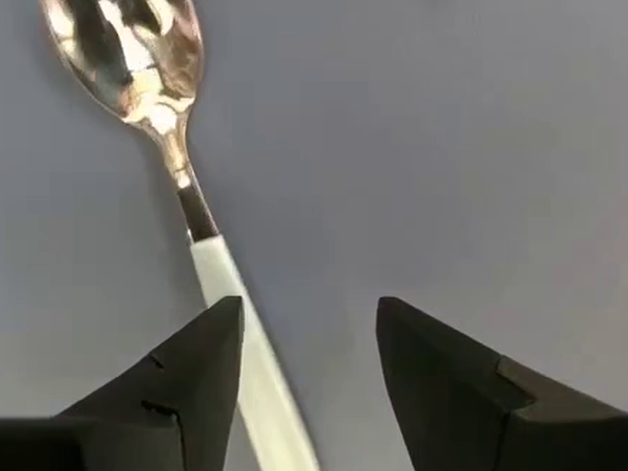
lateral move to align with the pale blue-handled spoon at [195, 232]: left by 28 mm
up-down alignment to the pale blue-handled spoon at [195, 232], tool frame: up by 22 mm
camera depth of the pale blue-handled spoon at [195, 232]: 104 mm
